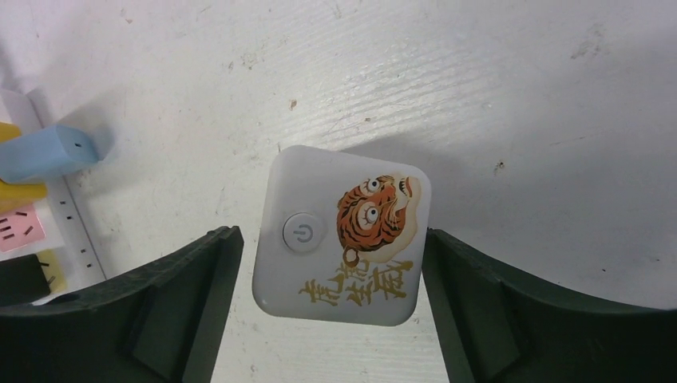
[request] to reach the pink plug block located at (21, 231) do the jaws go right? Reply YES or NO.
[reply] NO
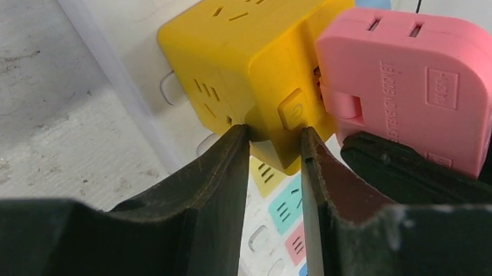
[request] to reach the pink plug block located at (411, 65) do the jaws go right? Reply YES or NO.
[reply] YES
